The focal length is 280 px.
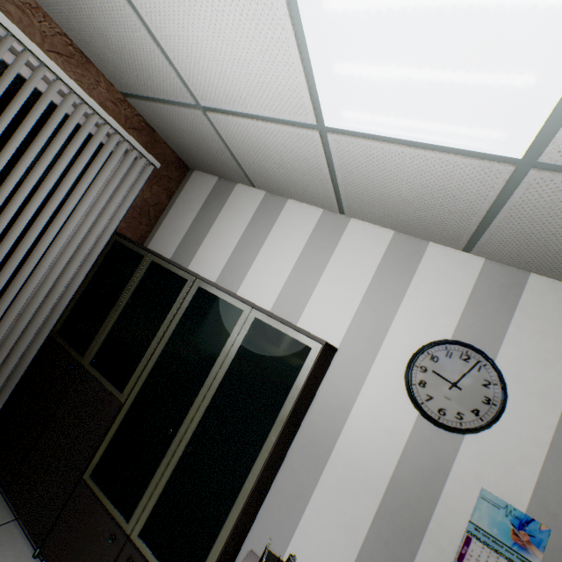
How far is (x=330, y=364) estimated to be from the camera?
2.19 metres

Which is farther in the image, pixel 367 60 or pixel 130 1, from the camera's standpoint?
pixel 130 1

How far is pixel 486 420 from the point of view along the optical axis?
5.70 ft

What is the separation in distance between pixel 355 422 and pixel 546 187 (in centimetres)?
175

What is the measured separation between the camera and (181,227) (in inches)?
123

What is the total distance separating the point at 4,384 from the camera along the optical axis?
256 cm

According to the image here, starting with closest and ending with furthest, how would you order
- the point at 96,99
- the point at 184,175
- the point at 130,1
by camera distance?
the point at 130,1 < the point at 96,99 < the point at 184,175

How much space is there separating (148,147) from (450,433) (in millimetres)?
3552

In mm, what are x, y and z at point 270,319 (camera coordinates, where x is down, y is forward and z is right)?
(253, 1858, -67)

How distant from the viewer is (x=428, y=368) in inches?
75.5

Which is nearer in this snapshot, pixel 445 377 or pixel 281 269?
pixel 445 377

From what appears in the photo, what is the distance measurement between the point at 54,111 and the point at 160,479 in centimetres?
291

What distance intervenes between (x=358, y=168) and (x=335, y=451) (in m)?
1.95

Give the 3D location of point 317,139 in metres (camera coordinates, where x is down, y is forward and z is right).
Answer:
(-0.88, 1.74, 0.23)

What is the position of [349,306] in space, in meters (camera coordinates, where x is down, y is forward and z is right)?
(0.21, 2.28, 0.55)

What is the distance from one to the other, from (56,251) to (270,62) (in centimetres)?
227

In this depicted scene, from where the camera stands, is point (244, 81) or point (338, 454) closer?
point (244, 81)

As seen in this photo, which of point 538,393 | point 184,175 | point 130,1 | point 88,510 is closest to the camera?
point 130,1

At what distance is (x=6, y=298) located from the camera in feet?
7.41

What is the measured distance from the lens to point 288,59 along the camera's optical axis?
1319 millimetres

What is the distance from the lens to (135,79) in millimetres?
2129

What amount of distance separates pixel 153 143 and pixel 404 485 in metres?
3.61

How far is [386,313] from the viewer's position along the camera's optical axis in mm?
2170
